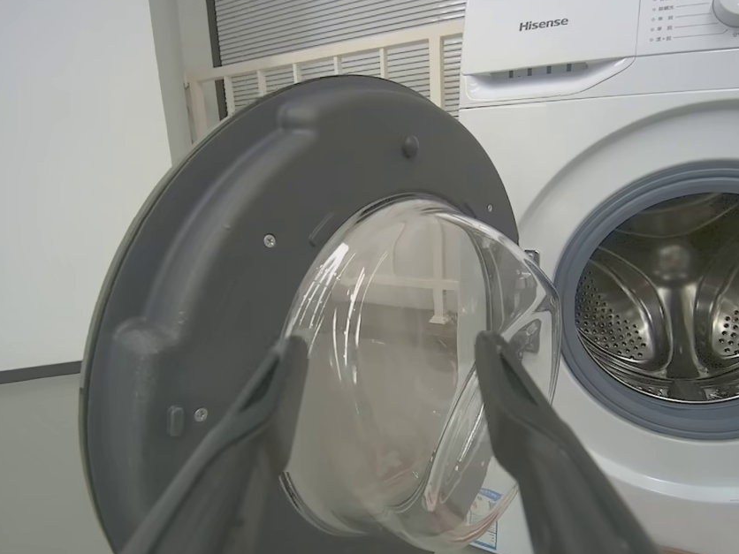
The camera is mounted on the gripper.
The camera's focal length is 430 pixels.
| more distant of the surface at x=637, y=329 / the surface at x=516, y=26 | surface at x=637, y=329 |
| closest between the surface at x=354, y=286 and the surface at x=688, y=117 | surface at x=354, y=286 |
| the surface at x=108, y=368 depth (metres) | 0.218 |
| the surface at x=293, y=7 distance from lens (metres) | 1.860 |
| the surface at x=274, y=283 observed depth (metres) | 0.267 |
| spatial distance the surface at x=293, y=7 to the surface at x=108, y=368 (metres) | 2.019 |
